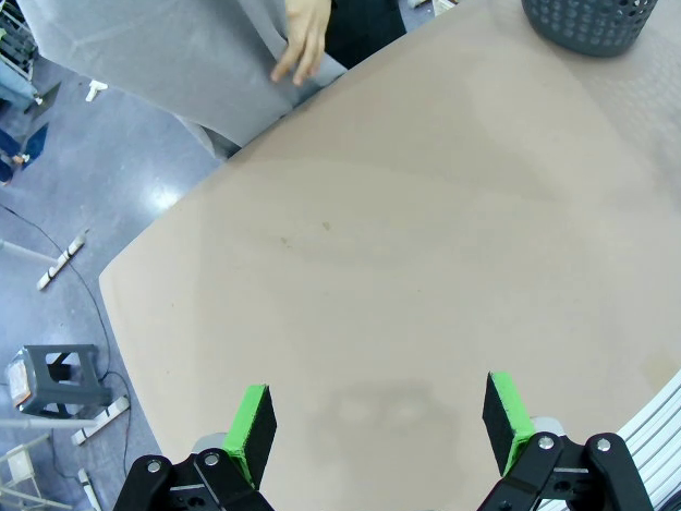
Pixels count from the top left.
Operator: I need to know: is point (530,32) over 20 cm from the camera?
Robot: Yep.
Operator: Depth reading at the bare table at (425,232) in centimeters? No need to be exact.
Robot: It's roughly 44 cm from the lens.
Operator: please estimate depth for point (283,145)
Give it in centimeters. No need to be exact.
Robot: 53 cm, roughly.
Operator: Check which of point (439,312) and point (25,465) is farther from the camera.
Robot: It's point (25,465).
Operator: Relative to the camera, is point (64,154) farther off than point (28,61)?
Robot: Nope.
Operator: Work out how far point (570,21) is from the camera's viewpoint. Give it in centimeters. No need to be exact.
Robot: It's roughly 38 cm from the lens.
